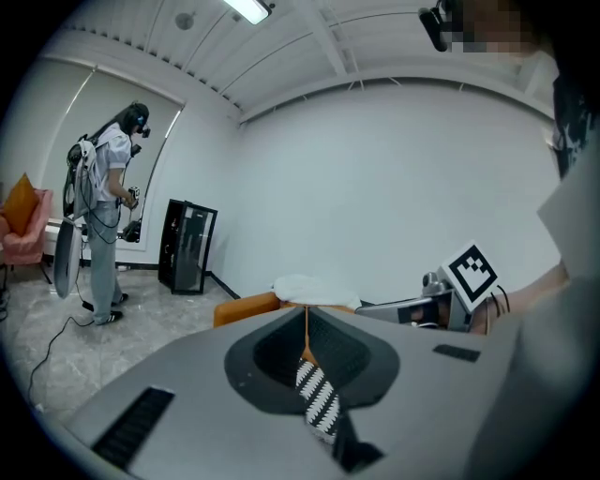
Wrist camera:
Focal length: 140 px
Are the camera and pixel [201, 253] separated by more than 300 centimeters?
nope
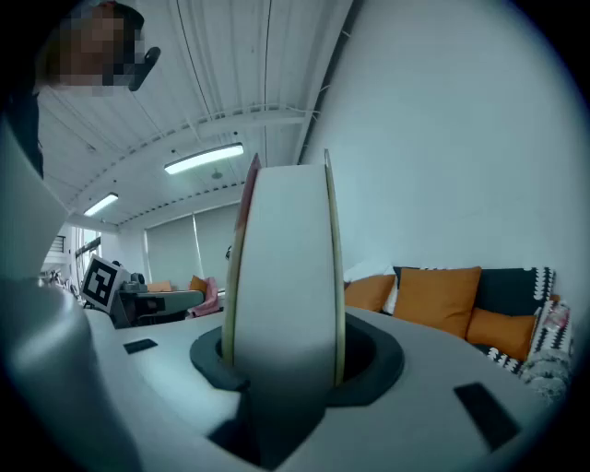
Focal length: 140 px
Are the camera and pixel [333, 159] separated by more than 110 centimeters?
yep
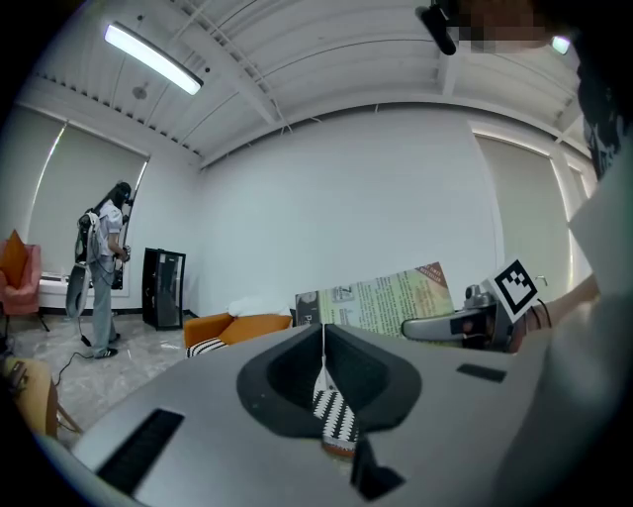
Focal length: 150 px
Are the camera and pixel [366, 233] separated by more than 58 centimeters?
yep
